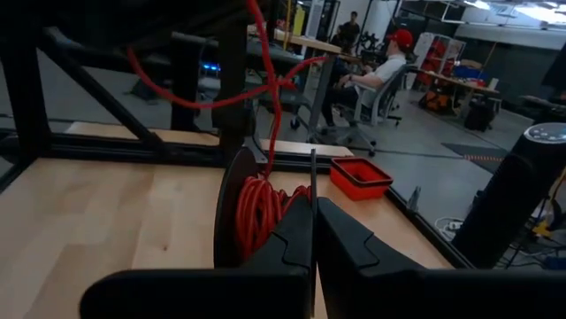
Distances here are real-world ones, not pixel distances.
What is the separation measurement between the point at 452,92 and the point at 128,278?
6.25m

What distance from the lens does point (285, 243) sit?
0.07 metres

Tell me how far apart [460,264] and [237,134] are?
0.48 metres

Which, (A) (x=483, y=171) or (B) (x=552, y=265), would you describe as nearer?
(B) (x=552, y=265)

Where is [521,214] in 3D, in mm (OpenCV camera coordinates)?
(711, 162, 857)

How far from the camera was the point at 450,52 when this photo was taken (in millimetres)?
5125

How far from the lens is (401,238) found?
543 mm

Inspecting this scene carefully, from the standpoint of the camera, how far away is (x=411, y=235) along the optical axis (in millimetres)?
563

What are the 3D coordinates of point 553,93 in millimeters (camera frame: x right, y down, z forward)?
(2083, -526, 2218)

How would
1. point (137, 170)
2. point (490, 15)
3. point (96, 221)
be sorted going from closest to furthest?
point (96, 221) < point (137, 170) < point (490, 15)

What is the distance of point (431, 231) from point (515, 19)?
602.5cm

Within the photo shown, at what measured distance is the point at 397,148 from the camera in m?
3.63

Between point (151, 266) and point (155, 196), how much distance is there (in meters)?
0.16

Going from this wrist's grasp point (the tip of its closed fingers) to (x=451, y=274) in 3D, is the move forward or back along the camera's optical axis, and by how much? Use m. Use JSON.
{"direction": "back", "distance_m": 0.074}

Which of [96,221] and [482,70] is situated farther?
[482,70]

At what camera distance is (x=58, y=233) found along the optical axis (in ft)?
1.26

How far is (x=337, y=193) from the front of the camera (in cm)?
64.4

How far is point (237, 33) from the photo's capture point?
0.46 metres

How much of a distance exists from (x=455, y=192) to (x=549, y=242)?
34.31 inches

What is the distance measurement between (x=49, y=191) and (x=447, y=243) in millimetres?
693

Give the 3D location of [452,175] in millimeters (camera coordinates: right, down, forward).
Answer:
(1874, 166, 3209)

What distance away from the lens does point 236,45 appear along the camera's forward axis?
0.47 metres

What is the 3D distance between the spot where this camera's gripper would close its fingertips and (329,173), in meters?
0.61

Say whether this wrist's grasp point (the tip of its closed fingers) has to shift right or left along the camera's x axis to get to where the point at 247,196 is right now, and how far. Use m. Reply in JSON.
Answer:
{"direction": "left", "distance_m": 0.027}

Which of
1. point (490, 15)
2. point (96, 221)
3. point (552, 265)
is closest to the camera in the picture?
point (96, 221)

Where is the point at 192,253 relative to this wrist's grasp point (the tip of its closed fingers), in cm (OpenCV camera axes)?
(-14.2, 11.2, 29.6)

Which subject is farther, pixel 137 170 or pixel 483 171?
pixel 483 171
